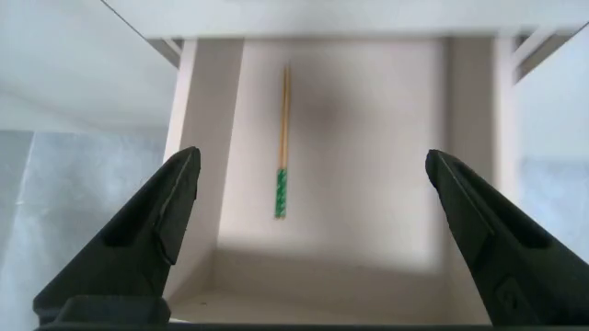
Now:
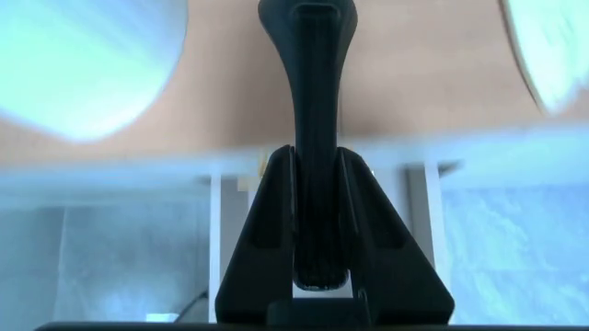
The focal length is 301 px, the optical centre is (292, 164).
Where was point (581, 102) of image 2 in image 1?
out of view
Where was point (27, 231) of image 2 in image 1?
out of view
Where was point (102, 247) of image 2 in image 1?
[68, 187]
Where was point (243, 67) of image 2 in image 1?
out of view
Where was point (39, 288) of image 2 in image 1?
out of view
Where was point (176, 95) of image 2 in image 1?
out of view
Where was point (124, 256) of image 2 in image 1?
[90, 199]
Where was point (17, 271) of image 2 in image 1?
out of view
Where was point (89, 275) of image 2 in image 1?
[49, 216]
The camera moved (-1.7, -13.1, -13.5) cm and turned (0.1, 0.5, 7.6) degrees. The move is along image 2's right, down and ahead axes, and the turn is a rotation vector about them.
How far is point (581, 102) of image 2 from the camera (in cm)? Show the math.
Same point in image 1: out of view, so can't triangulate
Depth ≈ 16.3 cm
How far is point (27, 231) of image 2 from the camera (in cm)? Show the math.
Same point in image 1: out of view, so can't triangulate
Depth ≈ 96.3 cm
